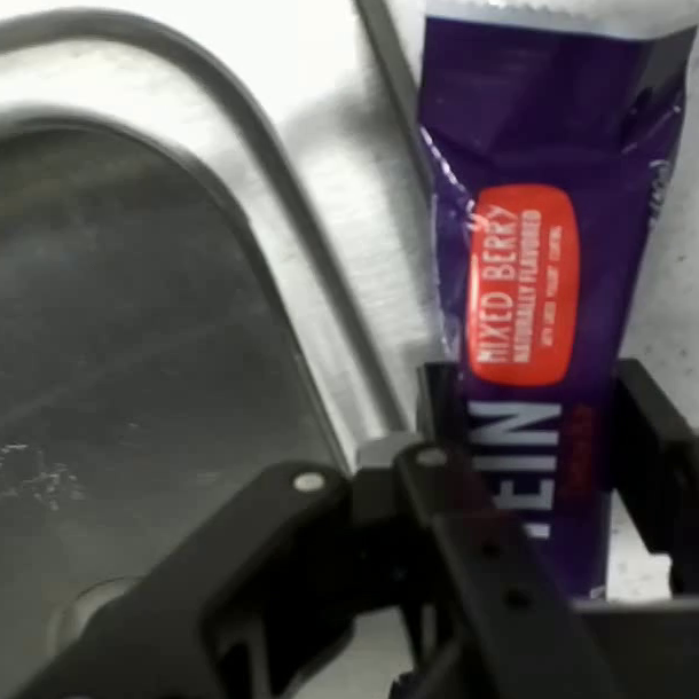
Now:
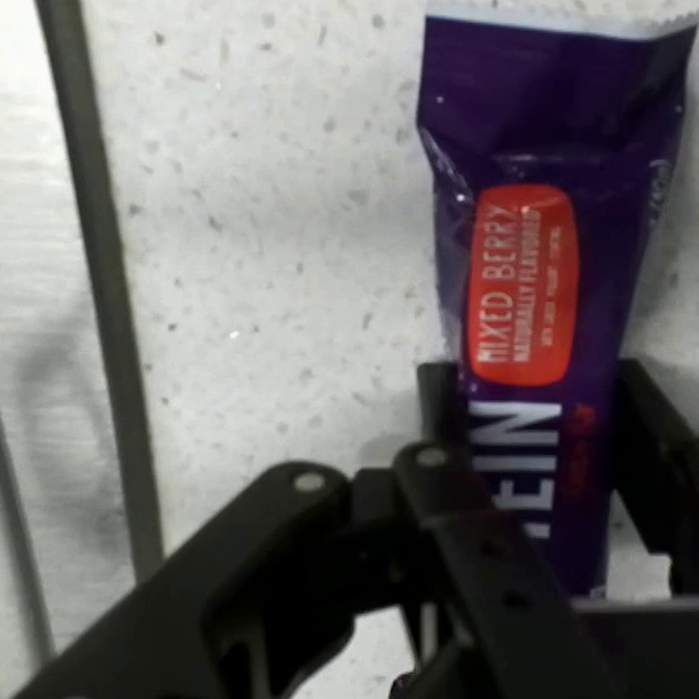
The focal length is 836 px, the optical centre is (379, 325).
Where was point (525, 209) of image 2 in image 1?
moved
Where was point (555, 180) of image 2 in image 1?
moved
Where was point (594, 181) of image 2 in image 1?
moved
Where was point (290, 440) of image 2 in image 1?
hidden
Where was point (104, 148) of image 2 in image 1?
[385, 14]
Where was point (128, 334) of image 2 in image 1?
hidden
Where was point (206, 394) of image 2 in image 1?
hidden
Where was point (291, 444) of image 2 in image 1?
hidden
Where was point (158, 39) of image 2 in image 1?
out of view
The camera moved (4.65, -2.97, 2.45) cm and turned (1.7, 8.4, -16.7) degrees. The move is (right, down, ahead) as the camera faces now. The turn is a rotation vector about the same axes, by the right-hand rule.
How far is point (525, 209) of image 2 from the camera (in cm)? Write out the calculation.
Match in image 1: it moved, so can't triangulate
Estimated depth ≈ 14.1 cm
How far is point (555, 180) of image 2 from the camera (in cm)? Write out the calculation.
Match in image 1: it moved, so can't triangulate
Estimated depth ≈ 13.9 cm
